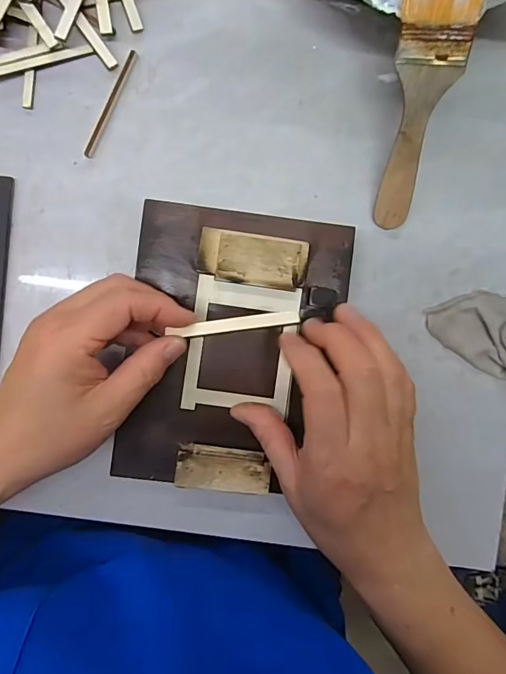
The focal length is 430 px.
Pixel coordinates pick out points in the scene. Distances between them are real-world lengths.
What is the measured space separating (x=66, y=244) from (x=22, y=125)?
0.292 ft

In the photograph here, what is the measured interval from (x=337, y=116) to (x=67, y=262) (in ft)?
0.719

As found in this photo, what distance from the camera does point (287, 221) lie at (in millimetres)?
291

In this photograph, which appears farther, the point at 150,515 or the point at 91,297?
the point at 150,515

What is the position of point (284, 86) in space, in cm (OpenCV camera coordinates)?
(2.2, -18.1, 29.2)

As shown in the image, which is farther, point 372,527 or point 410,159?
point 410,159

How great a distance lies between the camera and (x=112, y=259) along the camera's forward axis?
28.9cm

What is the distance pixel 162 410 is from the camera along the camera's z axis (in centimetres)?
29.0

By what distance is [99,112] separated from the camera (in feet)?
0.906

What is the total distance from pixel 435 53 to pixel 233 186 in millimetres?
145

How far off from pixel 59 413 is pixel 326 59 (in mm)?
292

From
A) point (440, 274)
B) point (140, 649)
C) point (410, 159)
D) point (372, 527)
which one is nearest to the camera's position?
point (140, 649)

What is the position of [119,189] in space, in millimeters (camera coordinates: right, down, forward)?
(-94, -104, 285)

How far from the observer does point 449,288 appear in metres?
0.315

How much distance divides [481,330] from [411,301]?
53 mm

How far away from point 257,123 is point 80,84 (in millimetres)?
127

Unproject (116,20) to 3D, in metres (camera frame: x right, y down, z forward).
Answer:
(-0.096, -0.222, 0.273)

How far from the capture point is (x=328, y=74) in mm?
294

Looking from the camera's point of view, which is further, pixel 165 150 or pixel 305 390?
pixel 165 150

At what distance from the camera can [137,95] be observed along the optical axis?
28.1cm

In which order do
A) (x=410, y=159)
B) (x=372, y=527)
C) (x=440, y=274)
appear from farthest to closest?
(x=440, y=274), (x=410, y=159), (x=372, y=527)

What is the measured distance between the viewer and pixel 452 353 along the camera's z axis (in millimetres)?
318

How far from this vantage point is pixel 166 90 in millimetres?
283
